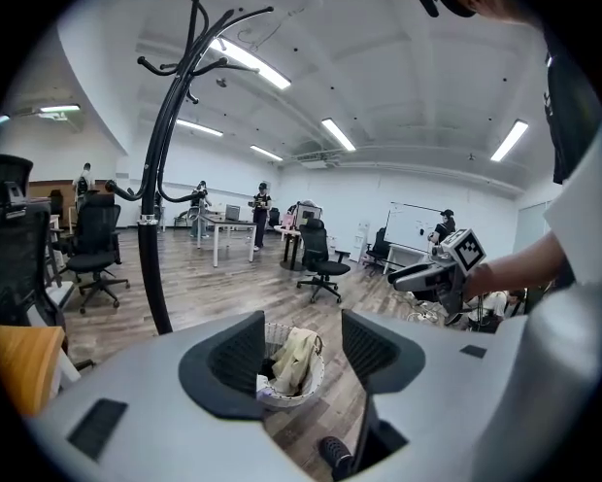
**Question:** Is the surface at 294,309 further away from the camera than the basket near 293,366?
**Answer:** yes

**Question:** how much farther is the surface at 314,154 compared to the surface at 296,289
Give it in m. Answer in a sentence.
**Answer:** The range offset of the surface at 314,154 beyond the surface at 296,289 is 2.30m.

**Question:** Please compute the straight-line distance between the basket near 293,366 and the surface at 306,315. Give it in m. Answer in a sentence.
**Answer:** The basket near 293,366 and the surface at 306,315 sit about 0.87m from each other.

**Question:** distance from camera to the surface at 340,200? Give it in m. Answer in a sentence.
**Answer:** Judging by eye, the surface at 340,200 is 4.54m from the camera.

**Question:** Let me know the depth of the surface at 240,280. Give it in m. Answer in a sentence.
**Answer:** The distance from the camera to the surface at 240,280 is 1.95m.

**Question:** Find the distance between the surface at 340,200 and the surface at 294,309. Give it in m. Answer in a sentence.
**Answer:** As the crow flies, the surface at 340,200 to the surface at 294,309 is 3.87m.

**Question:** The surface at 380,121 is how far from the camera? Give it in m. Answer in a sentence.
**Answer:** The range from the camera to the surface at 380,121 is 2.61m.

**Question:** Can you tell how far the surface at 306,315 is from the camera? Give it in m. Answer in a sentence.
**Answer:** The range from the camera to the surface at 306,315 is 1.49m.

